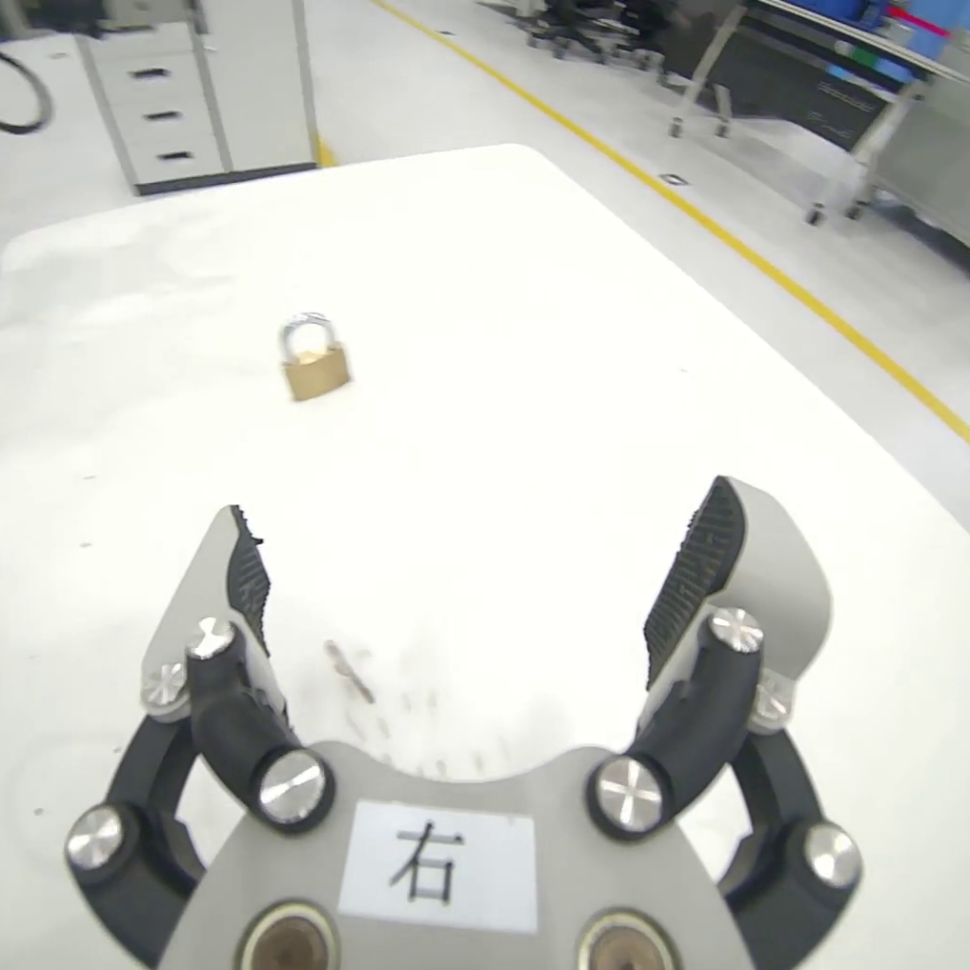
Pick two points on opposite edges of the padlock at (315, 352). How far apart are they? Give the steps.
Actual size ≈ 4.0 cm
Endpoints: (283, 363), (340, 344)
Size in pixels = √((340 - 283)² + (363 - 344)²) = 60 px
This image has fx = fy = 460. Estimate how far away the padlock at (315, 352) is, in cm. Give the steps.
Distance from the camera = focal length × actual size / size in pixels = 460 × 4.0 / 60 = 30.7 cm
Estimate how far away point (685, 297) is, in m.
0.40
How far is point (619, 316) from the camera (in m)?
0.38
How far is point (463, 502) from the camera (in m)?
0.28
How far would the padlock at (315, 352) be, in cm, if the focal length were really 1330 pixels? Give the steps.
Distance from the camera = focal length × actual size / size in pixels = 1330 × 4.0 / 60 = 88.7 cm
